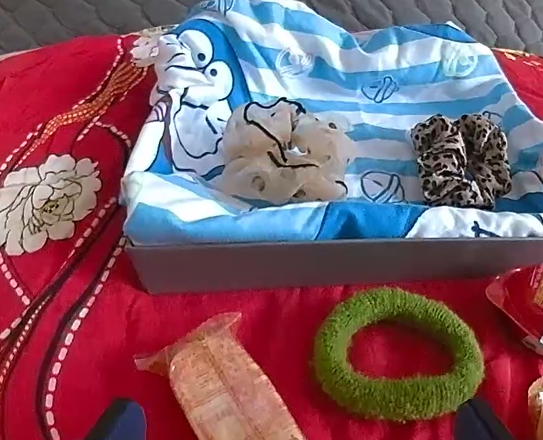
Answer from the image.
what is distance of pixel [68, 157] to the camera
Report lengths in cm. Around 29.0 centimeters.
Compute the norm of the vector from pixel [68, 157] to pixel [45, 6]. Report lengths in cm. I get 38.0 centimeters.
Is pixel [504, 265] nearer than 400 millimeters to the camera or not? yes
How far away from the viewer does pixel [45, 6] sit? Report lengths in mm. It's 489 millimeters away.
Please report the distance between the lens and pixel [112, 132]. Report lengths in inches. Around 12.3 inches.
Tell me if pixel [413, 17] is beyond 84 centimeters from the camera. no
